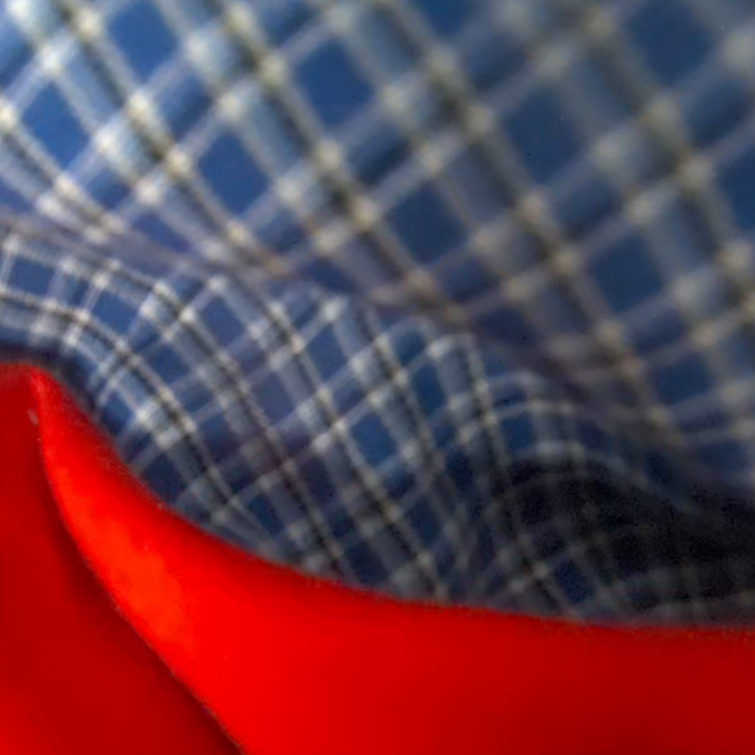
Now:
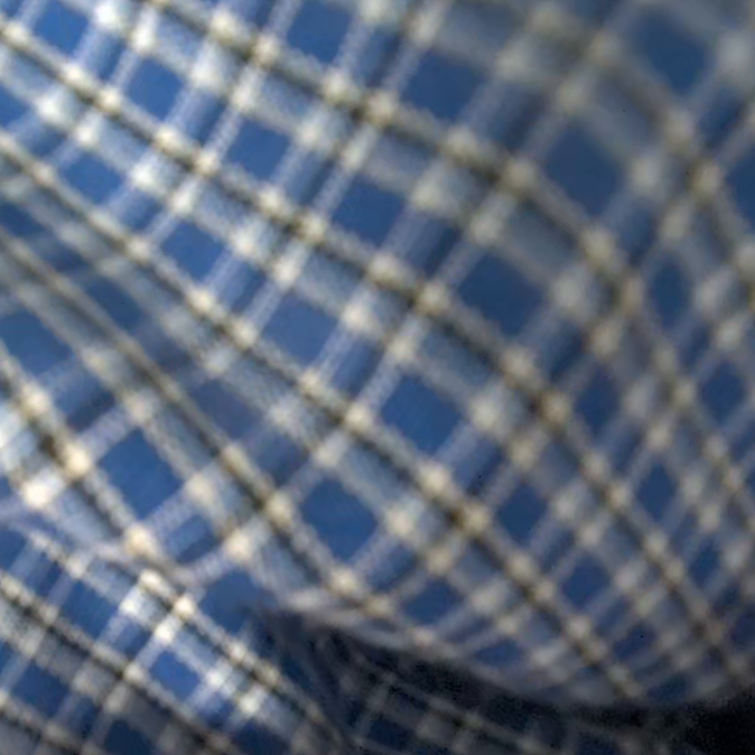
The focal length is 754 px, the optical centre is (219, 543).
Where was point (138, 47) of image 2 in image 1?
out of view
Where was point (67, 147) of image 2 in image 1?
out of view
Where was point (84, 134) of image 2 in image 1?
out of view
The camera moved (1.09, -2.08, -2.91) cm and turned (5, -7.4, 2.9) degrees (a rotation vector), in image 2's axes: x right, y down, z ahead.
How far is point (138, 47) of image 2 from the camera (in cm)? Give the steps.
In image 1: out of view, so can't triangulate
Depth by eye ≈ 5.3 cm
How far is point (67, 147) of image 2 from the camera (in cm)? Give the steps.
In image 1: out of view, so can't triangulate
Depth by eye ≈ 5.5 cm
